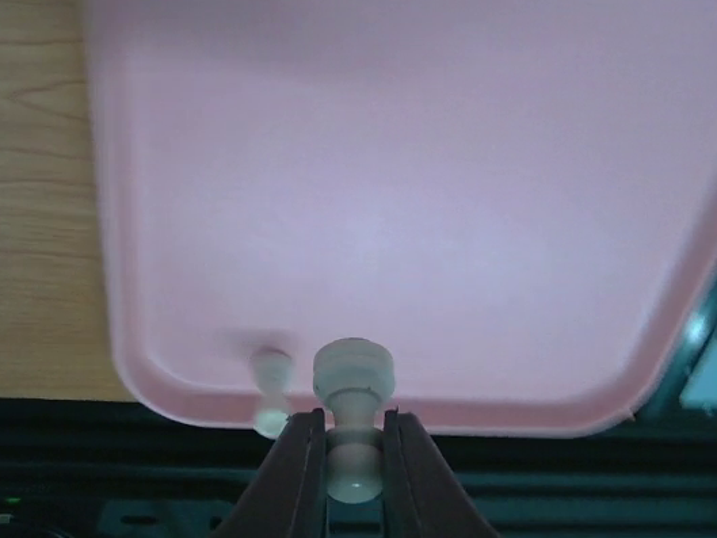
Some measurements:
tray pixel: column 397, row 198
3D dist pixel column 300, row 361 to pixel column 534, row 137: 12.2cm
